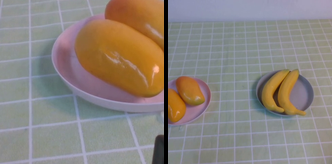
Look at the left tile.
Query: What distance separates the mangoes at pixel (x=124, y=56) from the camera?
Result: 28.6 centimetres
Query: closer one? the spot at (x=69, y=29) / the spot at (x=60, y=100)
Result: the spot at (x=60, y=100)
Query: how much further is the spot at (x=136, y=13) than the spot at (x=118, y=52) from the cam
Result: 4.8 centimetres
